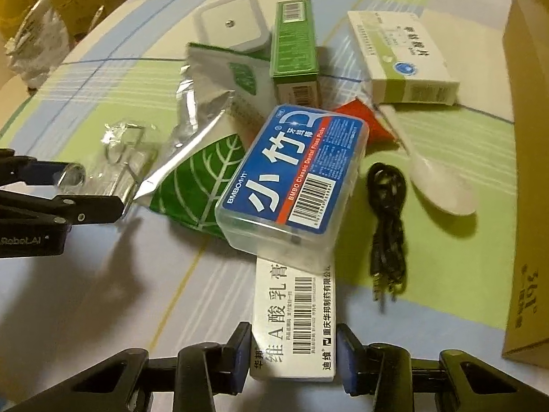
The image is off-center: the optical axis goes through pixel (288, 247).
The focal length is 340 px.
Operator: Estimate the camera-relative 3D coordinates of the clutter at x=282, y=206. Units: metres. Axes: x right, y forward, z up.
Robot: (-0.004, 0.146, 0.020)
